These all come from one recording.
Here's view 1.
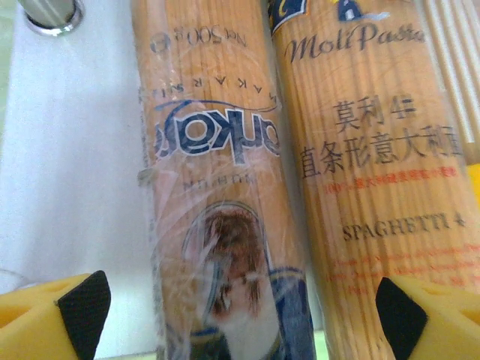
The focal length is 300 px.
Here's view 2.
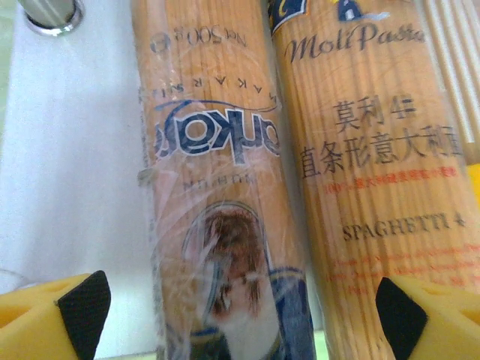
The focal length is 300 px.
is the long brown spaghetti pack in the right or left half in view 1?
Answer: Right.
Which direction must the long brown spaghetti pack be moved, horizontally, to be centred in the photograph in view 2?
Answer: Left.
